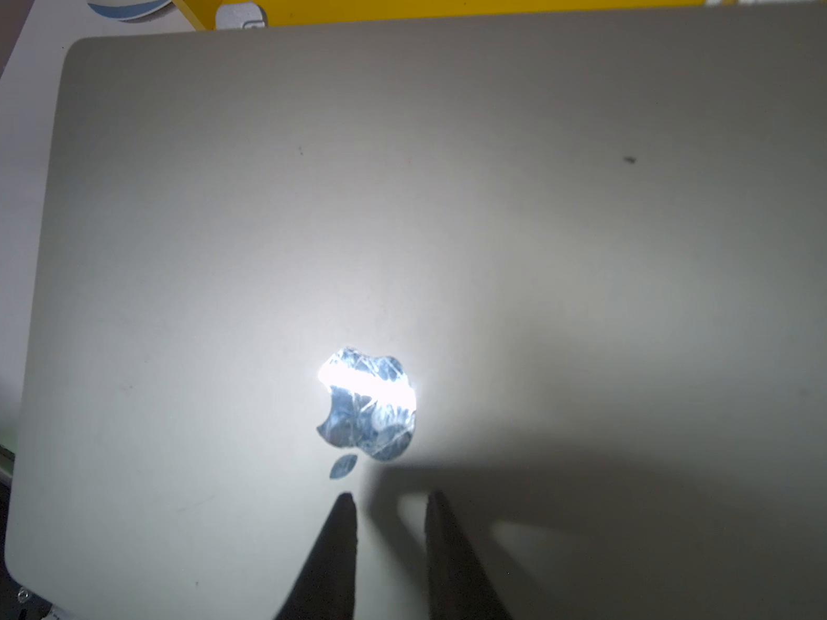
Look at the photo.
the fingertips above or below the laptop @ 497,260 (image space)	below
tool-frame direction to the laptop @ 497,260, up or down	up
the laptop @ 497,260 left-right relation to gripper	right
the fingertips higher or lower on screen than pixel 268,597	higher
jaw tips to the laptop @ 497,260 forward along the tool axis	31 mm
